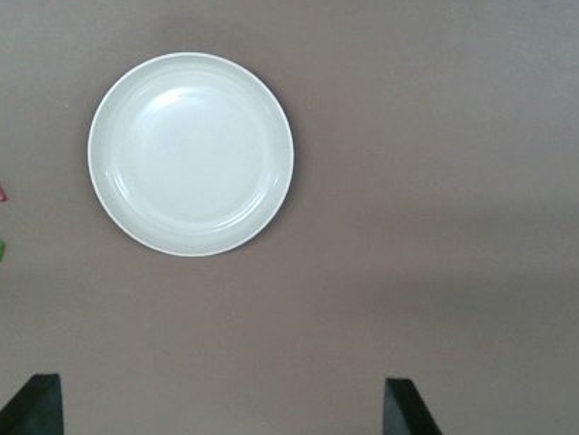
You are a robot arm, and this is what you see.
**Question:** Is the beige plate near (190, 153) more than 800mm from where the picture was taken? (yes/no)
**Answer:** No

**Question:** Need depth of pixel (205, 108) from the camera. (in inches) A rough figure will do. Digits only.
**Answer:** 21

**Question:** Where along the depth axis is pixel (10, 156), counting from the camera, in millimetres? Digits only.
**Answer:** 539

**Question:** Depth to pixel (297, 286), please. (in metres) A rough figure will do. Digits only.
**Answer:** 0.58

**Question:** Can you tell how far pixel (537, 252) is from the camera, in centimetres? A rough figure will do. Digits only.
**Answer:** 59

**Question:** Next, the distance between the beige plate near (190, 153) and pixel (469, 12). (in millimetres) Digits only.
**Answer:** 306

